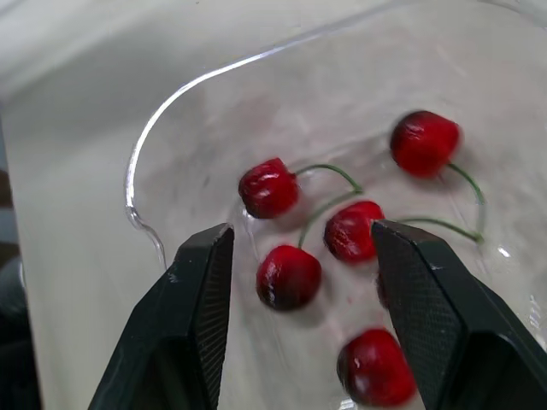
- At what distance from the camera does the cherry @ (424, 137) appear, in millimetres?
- About 156 mm
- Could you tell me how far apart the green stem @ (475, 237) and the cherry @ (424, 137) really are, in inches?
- About 2.2 in
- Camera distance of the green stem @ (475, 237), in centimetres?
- About 16.0 cm
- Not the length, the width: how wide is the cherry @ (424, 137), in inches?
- About 1.2 in
